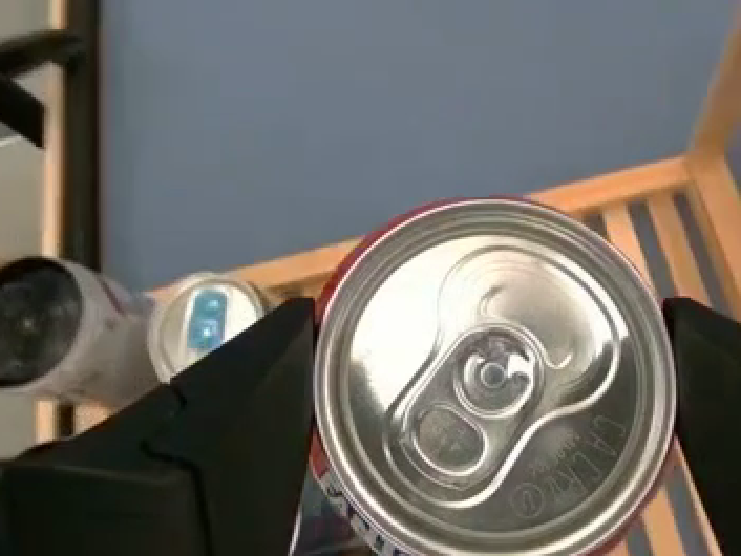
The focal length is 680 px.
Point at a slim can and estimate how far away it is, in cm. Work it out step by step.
Location: (55, 322)
Endpoints: (51, 398), (73, 265)
Span in pixels = √((73 - 51)² + (398 - 265)²) = 135 px
Real span ≈ 5.3 cm
Distance from the camera = focal length · real span / span in pixels = 680 · 5.3 / 135 = 26.7 cm
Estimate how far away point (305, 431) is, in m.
0.092
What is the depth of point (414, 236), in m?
0.112
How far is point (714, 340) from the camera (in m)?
0.088
